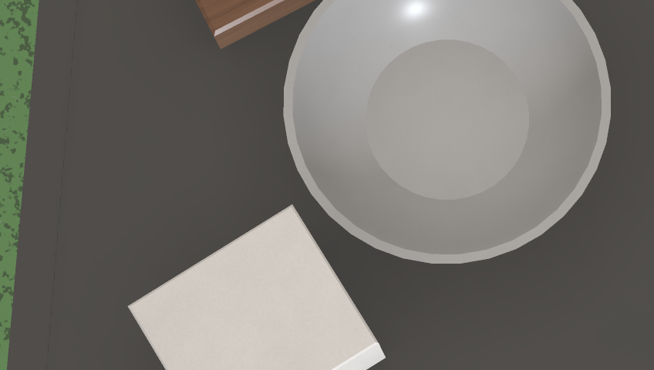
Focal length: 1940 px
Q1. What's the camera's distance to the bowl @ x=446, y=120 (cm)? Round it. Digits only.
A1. 65

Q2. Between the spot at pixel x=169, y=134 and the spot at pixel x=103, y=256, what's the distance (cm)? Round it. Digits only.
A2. 5

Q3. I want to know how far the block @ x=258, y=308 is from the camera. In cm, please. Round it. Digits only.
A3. 59

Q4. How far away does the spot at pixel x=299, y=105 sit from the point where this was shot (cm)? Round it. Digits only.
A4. 63

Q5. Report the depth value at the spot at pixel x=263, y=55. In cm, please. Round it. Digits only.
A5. 67

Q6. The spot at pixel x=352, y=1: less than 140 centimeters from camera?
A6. yes

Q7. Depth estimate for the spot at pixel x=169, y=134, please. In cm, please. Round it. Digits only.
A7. 66

